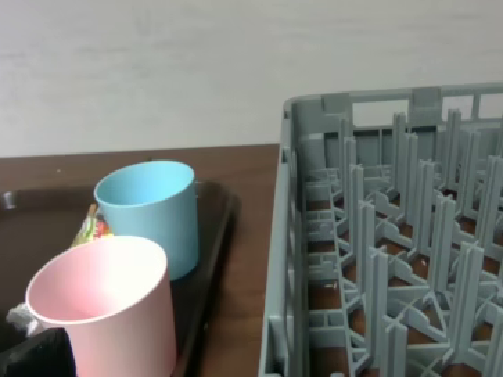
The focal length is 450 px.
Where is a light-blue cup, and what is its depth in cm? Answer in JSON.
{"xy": [144, 183], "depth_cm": 38.0}
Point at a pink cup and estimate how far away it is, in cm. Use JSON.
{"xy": [97, 294], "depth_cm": 29.1}
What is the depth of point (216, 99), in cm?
59.9
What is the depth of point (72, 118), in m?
0.621
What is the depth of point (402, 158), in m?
0.469
